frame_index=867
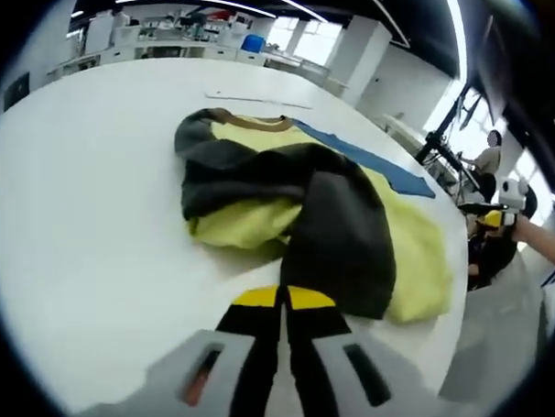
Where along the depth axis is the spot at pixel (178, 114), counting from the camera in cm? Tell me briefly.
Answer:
24.1 cm, roughly.
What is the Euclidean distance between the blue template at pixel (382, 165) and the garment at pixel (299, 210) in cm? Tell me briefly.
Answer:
About 33.4 cm.
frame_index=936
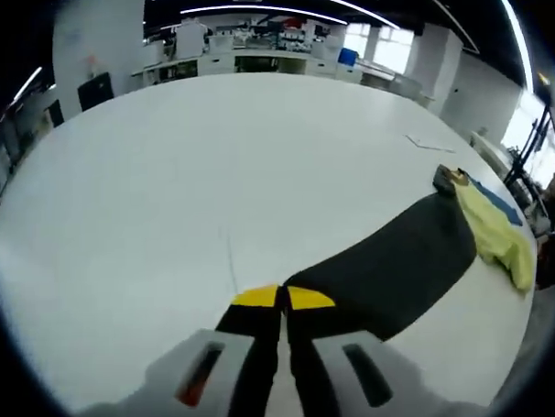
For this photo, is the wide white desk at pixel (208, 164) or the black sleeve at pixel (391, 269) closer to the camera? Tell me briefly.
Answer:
Closer: the black sleeve
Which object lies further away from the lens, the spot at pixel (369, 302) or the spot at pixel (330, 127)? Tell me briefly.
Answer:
The farther one is the spot at pixel (330, 127).
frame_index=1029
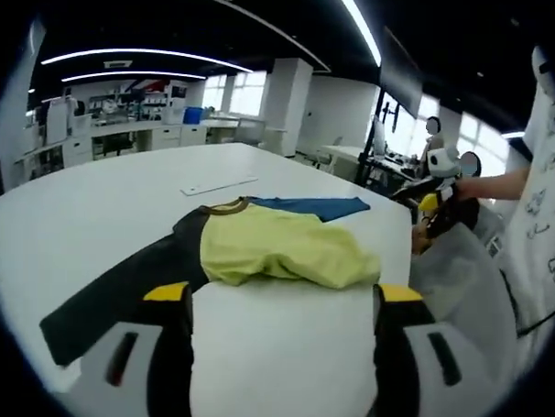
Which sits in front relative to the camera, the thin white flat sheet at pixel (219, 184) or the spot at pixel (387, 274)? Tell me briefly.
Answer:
The spot at pixel (387, 274) is nearer the lens.
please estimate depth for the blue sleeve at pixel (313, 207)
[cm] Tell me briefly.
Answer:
Roughly 57.5 cm.
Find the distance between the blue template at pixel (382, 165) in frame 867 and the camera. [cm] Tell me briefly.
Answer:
Its depth is about 37.2 cm.
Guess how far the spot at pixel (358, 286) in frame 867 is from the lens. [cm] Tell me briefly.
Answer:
Around 11.8 cm.
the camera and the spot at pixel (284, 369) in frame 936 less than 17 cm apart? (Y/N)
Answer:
Y
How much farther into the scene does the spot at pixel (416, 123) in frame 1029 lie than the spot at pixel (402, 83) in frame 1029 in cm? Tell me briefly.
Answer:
286.3 cm behind.
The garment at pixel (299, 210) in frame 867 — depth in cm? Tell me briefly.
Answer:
It's about 13.4 cm away.
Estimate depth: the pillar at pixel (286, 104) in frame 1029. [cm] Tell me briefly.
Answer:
419.8 cm, roughly.
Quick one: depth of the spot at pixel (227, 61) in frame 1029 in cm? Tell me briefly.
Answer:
Maybe 443.1 cm.
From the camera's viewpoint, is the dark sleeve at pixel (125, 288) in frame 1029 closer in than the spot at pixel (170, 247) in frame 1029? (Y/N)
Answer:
Y
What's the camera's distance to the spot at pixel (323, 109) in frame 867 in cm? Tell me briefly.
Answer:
52.6 cm.
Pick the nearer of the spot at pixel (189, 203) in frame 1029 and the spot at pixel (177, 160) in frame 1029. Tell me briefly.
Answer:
That's the spot at pixel (189, 203) in frame 1029.
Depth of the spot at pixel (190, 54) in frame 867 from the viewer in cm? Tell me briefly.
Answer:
Close to 176.2 cm.
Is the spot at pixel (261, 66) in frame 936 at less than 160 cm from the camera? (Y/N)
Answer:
N
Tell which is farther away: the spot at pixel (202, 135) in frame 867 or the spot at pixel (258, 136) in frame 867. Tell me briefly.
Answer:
The more distant is the spot at pixel (258, 136) in frame 867.
